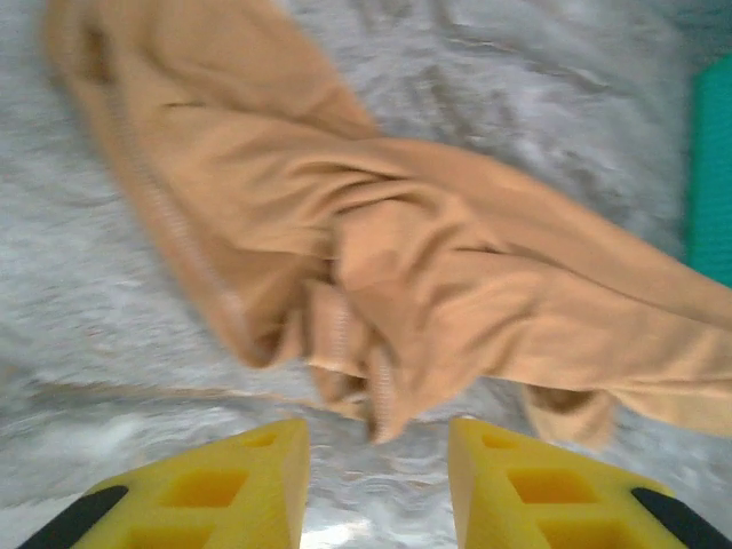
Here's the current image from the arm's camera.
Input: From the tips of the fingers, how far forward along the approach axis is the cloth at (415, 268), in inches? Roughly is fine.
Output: 7in or so.
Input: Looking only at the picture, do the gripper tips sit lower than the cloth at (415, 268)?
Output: Yes.
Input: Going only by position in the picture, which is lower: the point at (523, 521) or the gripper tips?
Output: In the picture, the point at (523, 521) appears lower than the gripper tips.
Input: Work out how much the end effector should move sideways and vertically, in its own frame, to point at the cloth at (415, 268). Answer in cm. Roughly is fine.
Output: Move the gripper 2cm right and 4cm down.
